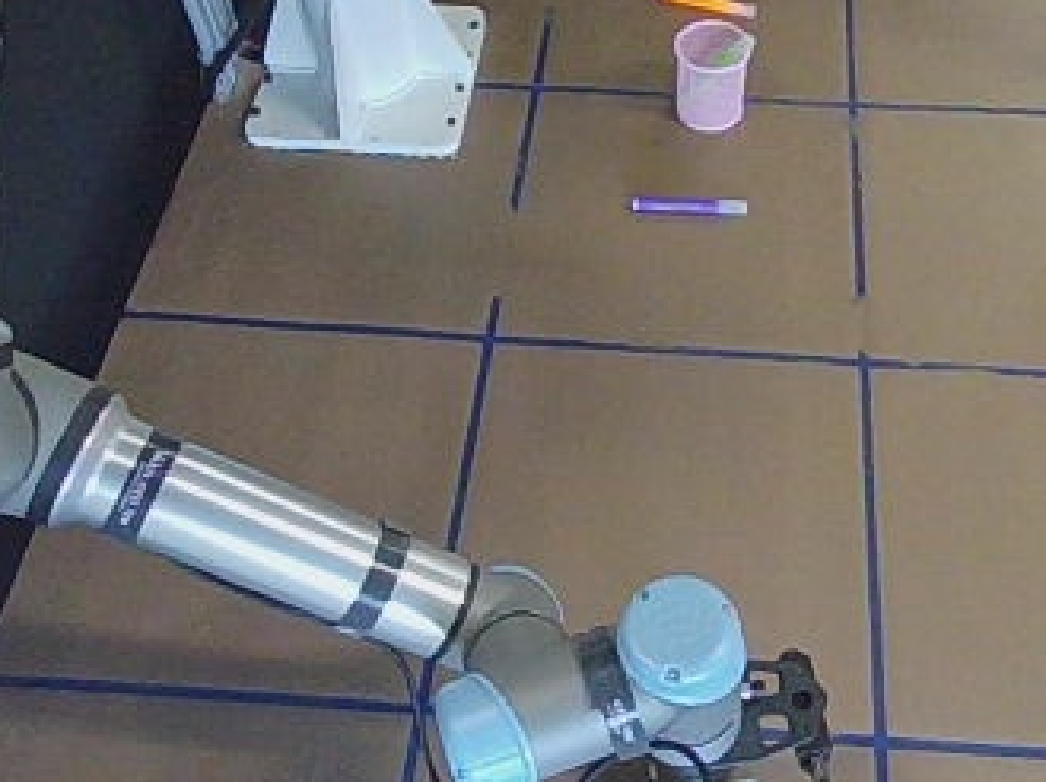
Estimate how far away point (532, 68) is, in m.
1.50
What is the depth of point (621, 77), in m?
1.49
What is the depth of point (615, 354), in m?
1.24
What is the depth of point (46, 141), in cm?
125.8
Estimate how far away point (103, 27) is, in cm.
136.2
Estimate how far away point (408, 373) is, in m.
1.23
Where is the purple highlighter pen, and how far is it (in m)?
(643, 201), 1.364 m
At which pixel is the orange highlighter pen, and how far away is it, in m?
(732, 7), 1.572 m
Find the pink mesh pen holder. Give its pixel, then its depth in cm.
(710, 68), 138.7 cm
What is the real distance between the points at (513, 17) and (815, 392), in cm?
70.0
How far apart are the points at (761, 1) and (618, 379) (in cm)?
65.2
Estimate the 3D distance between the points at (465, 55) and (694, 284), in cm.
44.5
